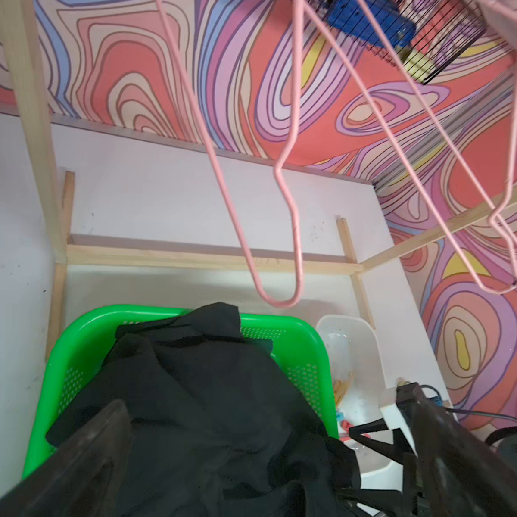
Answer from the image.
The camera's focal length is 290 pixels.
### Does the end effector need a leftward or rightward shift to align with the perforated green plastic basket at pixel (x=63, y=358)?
The perforated green plastic basket at pixel (x=63, y=358)? left.

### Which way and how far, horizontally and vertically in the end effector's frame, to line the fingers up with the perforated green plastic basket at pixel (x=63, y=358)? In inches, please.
The gripper should go 8.7 in to the left and 5.7 in down.

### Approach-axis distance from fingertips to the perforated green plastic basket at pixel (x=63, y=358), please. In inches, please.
Estimated 6.6 in.

